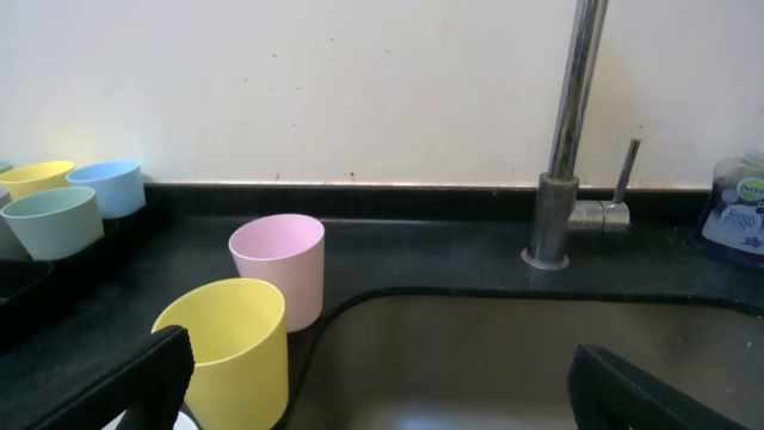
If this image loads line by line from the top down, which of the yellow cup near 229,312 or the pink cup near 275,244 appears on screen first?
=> the pink cup
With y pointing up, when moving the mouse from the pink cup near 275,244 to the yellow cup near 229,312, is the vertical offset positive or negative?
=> negative
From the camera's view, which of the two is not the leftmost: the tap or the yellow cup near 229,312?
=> the tap
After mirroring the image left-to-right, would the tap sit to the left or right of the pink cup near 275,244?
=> left
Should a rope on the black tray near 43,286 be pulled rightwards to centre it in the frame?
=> yes
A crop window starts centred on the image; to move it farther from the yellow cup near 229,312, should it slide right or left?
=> right
